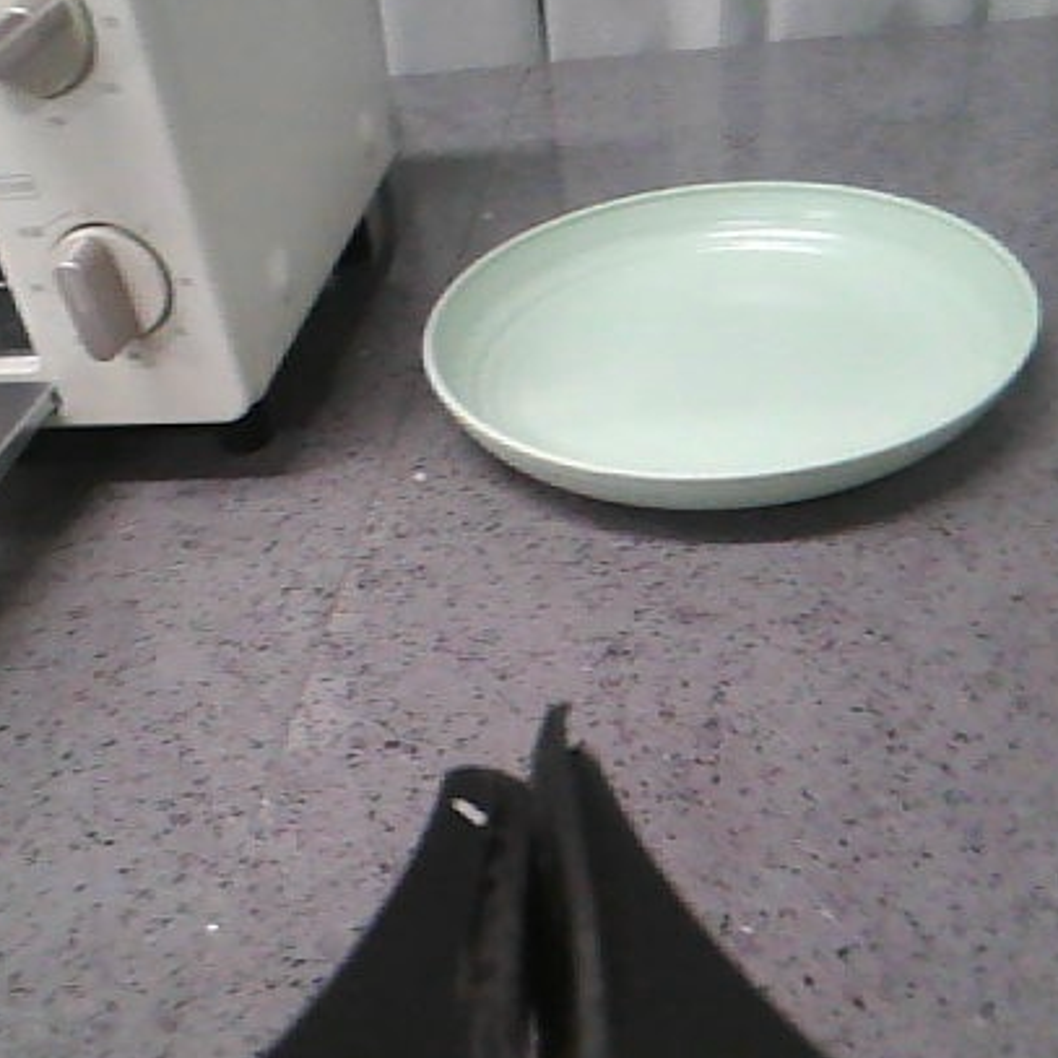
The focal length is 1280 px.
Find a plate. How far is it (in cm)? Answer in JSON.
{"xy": [760, 344], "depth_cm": 44.8}
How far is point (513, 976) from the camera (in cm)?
8.5
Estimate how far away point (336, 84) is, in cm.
48.6
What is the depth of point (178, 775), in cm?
32.2
